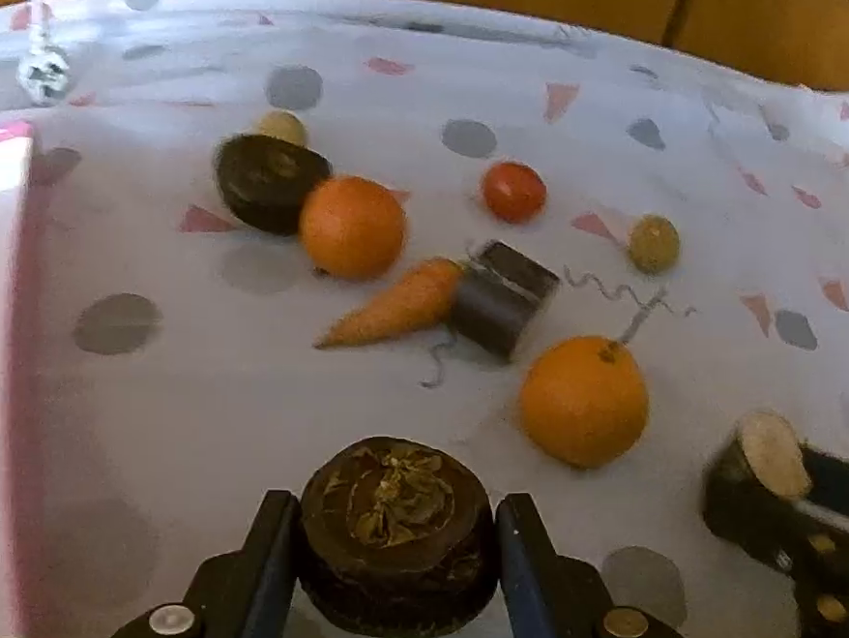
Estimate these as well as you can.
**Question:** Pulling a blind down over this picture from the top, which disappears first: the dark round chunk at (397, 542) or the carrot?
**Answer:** The carrot.

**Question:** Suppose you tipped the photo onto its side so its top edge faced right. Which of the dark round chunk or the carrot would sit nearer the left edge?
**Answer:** The dark round chunk.

